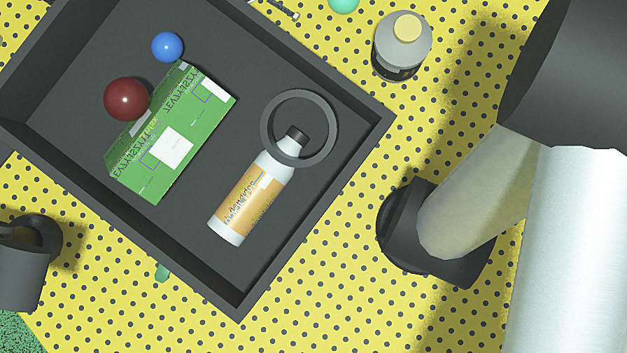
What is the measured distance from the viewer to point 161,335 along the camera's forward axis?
952 mm

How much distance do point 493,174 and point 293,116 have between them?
1.595 feet

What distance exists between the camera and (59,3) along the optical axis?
2.797 ft

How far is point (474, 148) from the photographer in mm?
551

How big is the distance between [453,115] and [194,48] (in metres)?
0.351

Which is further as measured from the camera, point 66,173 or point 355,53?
point 355,53

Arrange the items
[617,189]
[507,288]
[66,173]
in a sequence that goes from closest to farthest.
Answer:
[617,189], [66,173], [507,288]

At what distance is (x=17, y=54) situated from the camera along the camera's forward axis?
0.851 m

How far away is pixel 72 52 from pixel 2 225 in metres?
0.259

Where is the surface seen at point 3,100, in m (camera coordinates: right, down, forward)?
(-0.372, -0.091, 0.874)

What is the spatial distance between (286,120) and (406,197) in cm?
26.2

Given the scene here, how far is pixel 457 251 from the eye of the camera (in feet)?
2.248

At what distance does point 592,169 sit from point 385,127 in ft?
1.539

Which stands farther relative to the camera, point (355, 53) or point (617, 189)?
point (355, 53)

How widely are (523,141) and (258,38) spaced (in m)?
0.566

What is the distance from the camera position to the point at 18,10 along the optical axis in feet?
3.203

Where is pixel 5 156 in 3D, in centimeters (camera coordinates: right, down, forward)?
(-40.7, -2.6, 96.2)

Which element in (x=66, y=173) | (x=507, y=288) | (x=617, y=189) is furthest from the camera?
(x=507, y=288)

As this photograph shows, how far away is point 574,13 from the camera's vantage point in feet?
1.147

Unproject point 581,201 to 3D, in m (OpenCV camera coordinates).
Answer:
(0.139, 0.013, 0.378)

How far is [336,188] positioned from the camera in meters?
0.833

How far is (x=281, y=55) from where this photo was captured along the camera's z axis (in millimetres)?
946
